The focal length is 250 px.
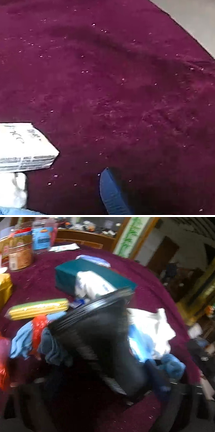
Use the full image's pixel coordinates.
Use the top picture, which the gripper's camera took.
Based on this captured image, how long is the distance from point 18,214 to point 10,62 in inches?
8.87

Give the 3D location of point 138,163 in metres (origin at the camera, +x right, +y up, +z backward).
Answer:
(0.024, -0.041, -0.180)

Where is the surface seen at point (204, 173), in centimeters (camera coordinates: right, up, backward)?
(7.3, -4.5, -16.6)

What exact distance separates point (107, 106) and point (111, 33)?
126 millimetres

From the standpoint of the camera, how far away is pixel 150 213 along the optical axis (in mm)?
84

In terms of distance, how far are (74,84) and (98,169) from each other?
103mm

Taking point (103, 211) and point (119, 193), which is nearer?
point (119, 193)

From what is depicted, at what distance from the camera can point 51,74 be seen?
0.270 meters

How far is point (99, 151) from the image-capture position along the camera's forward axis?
0.626 feet

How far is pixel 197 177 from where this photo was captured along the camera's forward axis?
164 mm

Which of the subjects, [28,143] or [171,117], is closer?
[28,143]

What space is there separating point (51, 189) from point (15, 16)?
1.186 ft

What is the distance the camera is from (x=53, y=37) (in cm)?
32.8

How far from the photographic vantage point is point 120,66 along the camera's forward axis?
0.857 feet

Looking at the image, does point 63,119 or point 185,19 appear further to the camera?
point 185,19

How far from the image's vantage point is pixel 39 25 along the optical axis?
366 millimetres

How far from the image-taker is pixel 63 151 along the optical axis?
193 millimetres

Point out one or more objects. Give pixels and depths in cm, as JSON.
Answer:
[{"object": "maroon cloth", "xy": [126, 82], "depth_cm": 24.3}, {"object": "white carton", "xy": [10, 146], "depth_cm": 15.5}]
